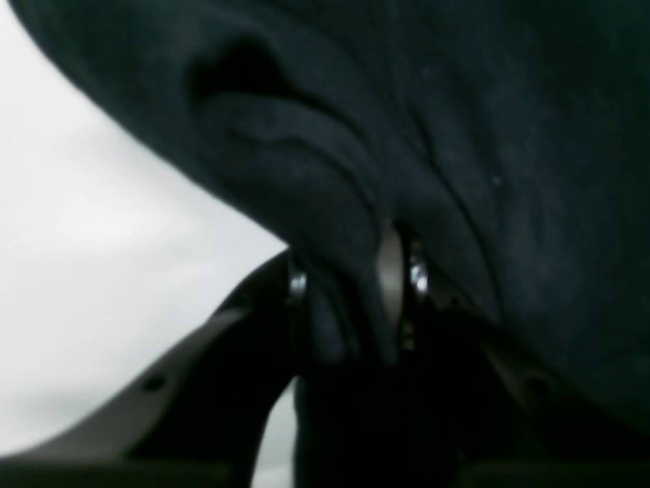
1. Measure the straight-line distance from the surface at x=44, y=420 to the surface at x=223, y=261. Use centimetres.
13.6 cm
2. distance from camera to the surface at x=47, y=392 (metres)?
0.184 m
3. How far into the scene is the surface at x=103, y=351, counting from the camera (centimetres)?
17.1 cm
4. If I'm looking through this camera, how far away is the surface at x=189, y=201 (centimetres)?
14.3 cm
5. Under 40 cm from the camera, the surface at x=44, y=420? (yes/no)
Yes
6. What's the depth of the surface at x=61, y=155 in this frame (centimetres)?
14.3 cm
